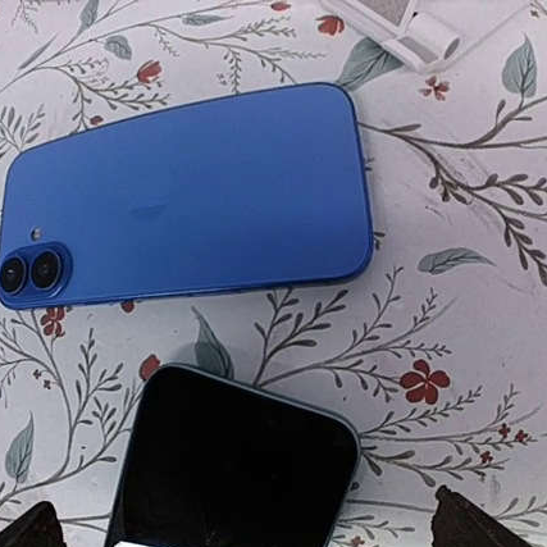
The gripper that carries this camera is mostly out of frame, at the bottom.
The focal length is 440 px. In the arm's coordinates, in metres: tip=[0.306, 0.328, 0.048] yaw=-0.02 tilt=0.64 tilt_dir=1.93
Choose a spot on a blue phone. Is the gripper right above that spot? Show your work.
Blue phone: pixel (236, 192)
Spot straight below the gripper: (274, 493)
Error right in the image ≈ -0.011 m
Error up in the image ≈ 0.095 m
Image right, in the arm's axes = (cos(yaw), sin(yaw)) = (cos(-0.02), sin(-0.02)) = (1.000, -0.020)
Image up, in the arm's axes = (-sin(yaw), cos(yaw)) = (0.020, 1.000)
Move = error right · image right + error up · image up = -0.011 · (1.000, -0.020) + 0.095 · (0.020, 1.000) = (-0.009, 0.095) m
Target = tip + move = (0.306, 0.328) + (-0.009, 0.095) = (0.297, 0.423) m
Length of the move = √((-0.009)² + 0.095²) = 0.095 m
Lined up (within 0.02 m)? 0.095 ≥ 0.02, so no
